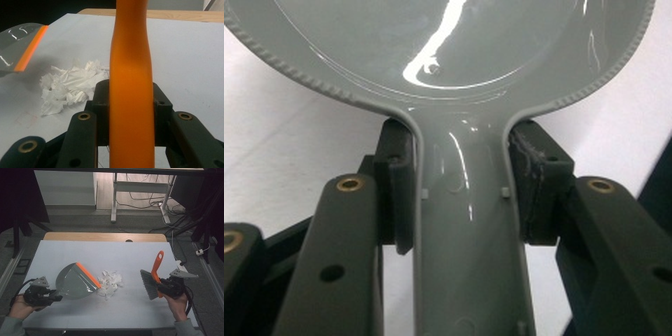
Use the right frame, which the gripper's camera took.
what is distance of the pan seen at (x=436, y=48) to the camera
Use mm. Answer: 126 mm.
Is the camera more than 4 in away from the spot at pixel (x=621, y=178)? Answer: Yes.
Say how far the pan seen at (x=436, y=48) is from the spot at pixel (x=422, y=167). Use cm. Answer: 5.9 cm.
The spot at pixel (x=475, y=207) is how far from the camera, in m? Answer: 0.091 m.
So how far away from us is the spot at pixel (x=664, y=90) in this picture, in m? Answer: 0.240 m.
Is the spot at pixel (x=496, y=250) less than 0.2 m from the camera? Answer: Yes.
